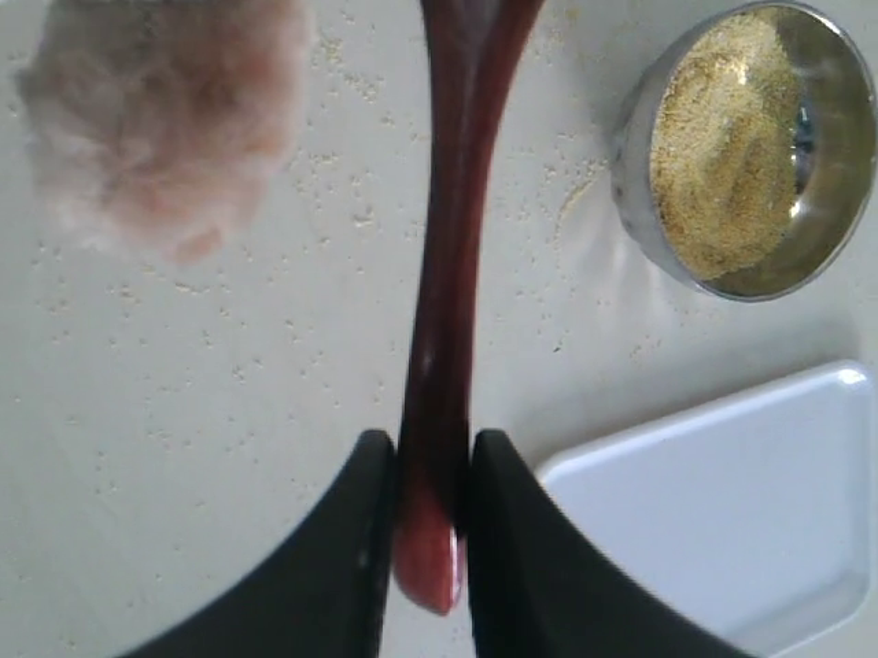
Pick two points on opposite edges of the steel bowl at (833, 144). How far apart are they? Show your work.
Actual span ≈ 13.5 cm
Opposite edges: (663, 267), (841, 30)
Span in pixels = √((841 - 663)² + (267 - 30)²) = 296 px
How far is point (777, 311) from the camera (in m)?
0.423
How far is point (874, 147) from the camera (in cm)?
33.6
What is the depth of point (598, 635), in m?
0.063
